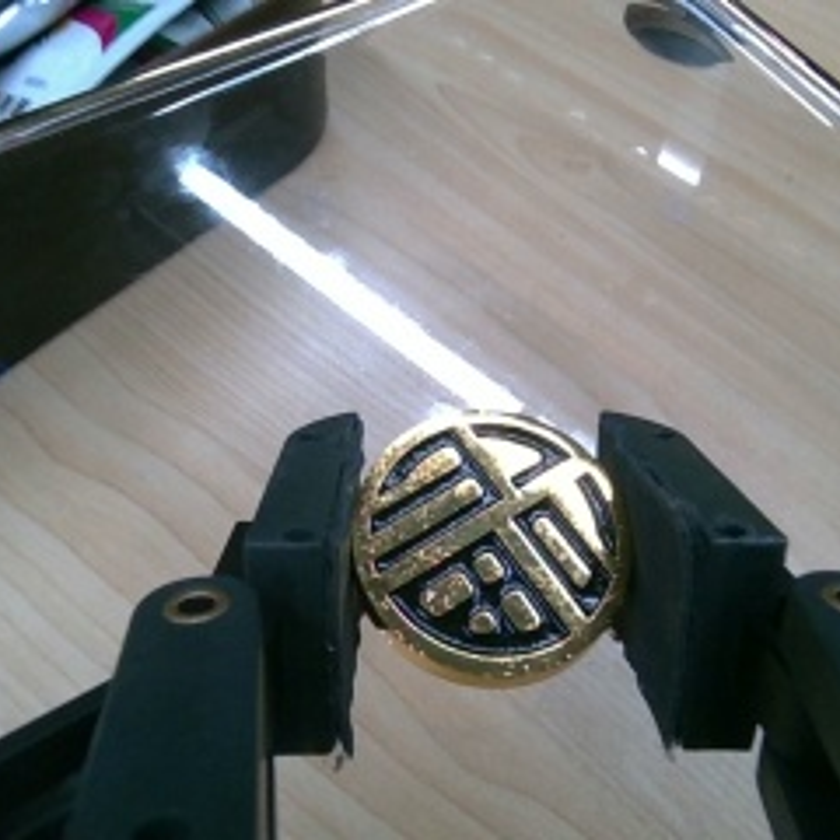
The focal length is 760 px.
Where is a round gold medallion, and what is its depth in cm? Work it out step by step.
Location: (491, 572)
Opposite edges: (490, 414), (490, 684)
Apparent size = 684 − 414 = 270 px
True size ≈ 3.2 cm
Distance = focal length × true size / apparent size = 760 × 3.2 / 270 = 9.0 cm
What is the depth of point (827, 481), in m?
0.216
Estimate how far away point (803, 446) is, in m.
0.221
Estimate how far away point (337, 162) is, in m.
0.263
